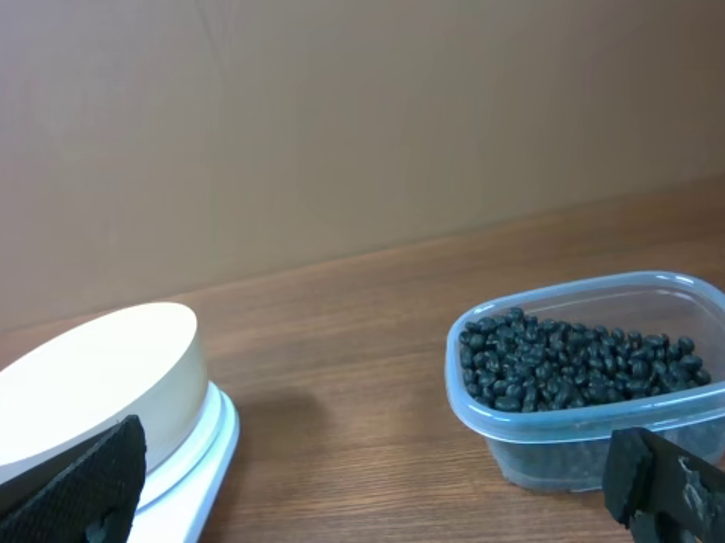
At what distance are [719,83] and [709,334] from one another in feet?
1.275

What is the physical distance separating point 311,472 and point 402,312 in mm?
193

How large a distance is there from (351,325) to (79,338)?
0.779 feet

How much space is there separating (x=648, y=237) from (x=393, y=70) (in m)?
0.324

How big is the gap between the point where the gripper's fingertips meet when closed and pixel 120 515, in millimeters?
48

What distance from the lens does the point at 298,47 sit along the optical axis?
54.6 cm

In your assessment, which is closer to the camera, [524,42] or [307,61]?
[524,42]

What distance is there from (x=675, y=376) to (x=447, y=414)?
148 mm

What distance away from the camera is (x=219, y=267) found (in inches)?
26.93

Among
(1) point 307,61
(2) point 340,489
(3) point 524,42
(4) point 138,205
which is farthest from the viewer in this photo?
(4) point 138,205

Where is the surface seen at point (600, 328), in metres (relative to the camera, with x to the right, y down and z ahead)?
(0.154, 0.037, 0.309)

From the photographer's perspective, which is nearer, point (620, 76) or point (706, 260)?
point (706, 260)

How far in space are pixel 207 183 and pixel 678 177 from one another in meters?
0.576

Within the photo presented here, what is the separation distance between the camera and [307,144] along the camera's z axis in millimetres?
593

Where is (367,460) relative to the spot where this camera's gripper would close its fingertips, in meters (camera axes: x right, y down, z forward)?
(0.000, 0.094, 0.238)

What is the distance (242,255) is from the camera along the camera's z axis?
2.204 ft

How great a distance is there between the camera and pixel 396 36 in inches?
20.81

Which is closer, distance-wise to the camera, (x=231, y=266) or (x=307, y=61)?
(x=307, y=61)

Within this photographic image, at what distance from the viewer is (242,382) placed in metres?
0.461

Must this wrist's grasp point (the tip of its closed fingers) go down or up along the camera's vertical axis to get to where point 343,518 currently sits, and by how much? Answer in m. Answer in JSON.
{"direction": "down", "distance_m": 0.116}

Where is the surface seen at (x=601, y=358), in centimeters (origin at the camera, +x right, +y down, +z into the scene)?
(14.6, 5.3, 29.1)

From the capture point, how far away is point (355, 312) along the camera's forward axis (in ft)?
1.686

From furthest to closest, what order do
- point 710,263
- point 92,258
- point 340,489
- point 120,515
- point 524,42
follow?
1. point 92,258
2. point 524,42
3. point 710,263
4. point 340,489
5. point 120,515

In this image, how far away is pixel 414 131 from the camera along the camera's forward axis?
572 mm

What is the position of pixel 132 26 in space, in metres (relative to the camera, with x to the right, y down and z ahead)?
(-0.259, -0.277, 0.558)

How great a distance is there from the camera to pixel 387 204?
616 millimetres

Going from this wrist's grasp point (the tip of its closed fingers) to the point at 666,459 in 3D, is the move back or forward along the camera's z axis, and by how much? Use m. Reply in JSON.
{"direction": "back", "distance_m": 0.017}
